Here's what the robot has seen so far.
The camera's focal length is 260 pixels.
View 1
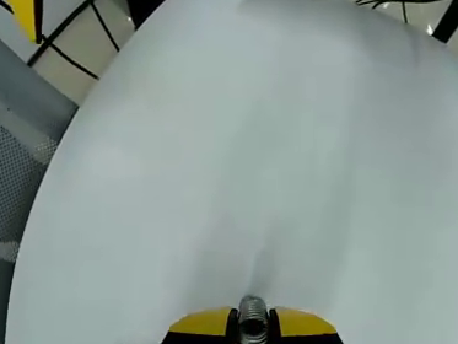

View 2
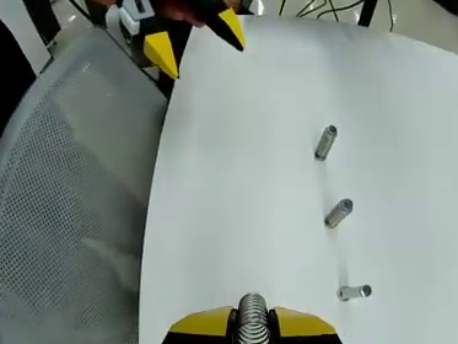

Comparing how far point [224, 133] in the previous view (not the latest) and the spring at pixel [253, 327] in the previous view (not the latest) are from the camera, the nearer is the spring at pixel [253, 327] in the previous view (not the latest).
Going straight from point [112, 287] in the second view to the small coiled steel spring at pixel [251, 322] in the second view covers 9.3 inches.
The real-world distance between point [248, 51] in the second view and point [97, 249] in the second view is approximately 15.9 inches.
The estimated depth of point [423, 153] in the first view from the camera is 7.5 inches.
